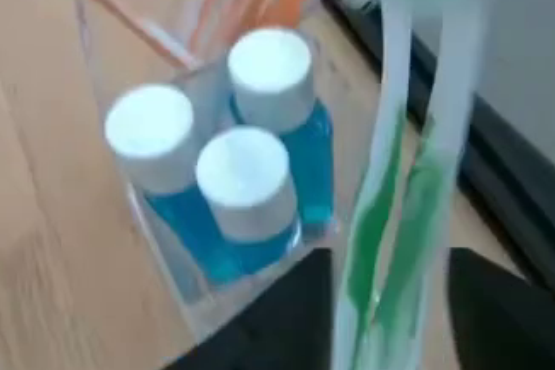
Question: How far forward along the tool axis does the green toothbrushes at [395, 121] sit relative to the gripper's fingertips (inches)? Number only.
Answer: 0.6

Question: For the fingers to point straight at the green toothbrushes at [395, 121], how much horizontal and vertical travel is needed (inches)? Number only. Use signs: + is right and down.
Answer: 0.1, -1.0

